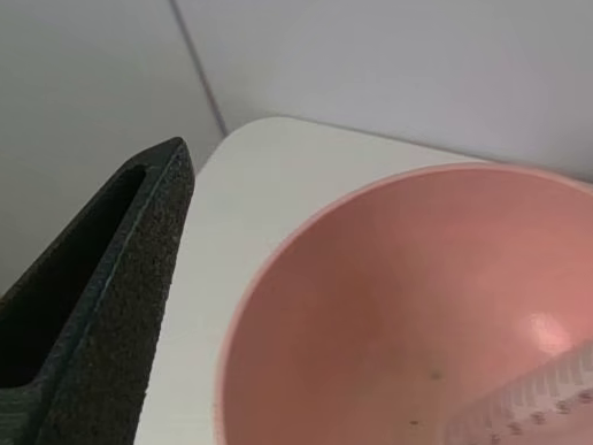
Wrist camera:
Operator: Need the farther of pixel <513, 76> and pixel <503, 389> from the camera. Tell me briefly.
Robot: pixel <513, 76>
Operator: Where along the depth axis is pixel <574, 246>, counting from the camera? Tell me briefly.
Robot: It's about 25.4 centimeters away.
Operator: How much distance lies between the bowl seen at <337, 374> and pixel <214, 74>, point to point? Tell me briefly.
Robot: They're about 18.7 centimeters apart.
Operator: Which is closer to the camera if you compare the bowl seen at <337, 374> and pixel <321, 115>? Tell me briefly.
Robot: The bowl seen at <337, 374> is closer to the camera.
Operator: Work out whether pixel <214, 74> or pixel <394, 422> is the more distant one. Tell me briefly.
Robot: Pixel <214, 74> is the more distant one.
